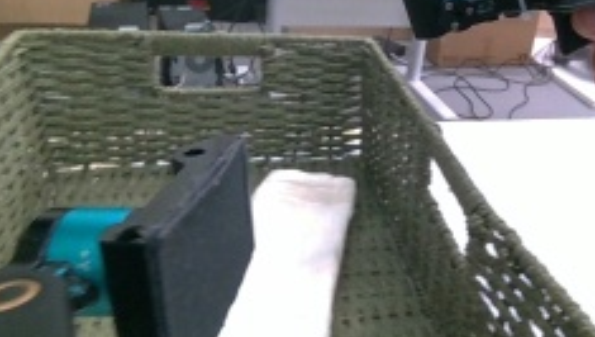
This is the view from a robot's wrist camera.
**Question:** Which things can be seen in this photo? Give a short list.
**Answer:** Woven container, cloth-like item, black gripper parts, cables, cardboard box

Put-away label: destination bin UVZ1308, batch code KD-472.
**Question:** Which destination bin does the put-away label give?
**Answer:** The label gives destination bin UVZ1308.

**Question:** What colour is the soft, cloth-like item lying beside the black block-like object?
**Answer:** White

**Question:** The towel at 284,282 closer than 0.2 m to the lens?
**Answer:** No

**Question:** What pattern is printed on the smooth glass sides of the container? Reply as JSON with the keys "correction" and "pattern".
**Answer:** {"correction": "The container's sides are woven, not smooth glass", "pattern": null}

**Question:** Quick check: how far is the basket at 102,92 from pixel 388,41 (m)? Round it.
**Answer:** They're about 2.30 m apart.

